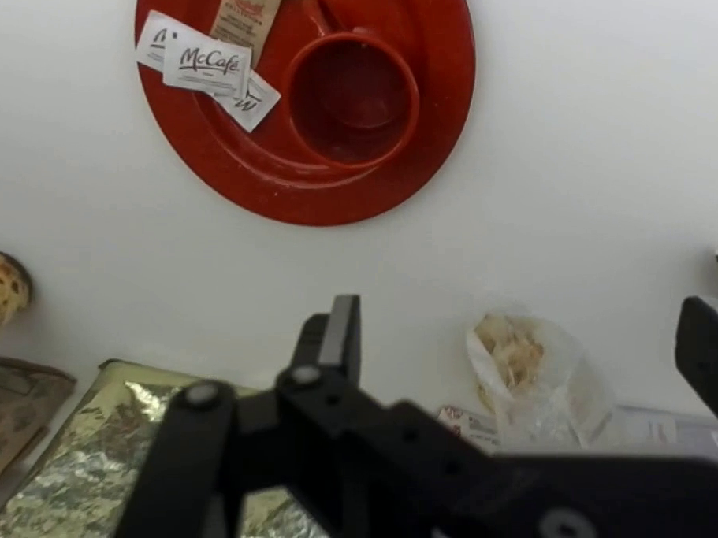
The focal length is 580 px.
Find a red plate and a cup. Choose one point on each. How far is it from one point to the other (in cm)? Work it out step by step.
Red plate: at (261, 170), depth ≈ 48.5 cm
Cup: at (352, 94), depth ≈ 45.5 cm
Offset in the image plane ≈ 9.7 cm
Depth offset = 48.5 - 45.5 = 3.0 cm
Total distance = √(offset in the image plane² + depth offset²) = √(9.7² + 3.0²) = 10.2 cm
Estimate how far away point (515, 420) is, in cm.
46.1
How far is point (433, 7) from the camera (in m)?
0.407
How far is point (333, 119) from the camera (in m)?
0.462
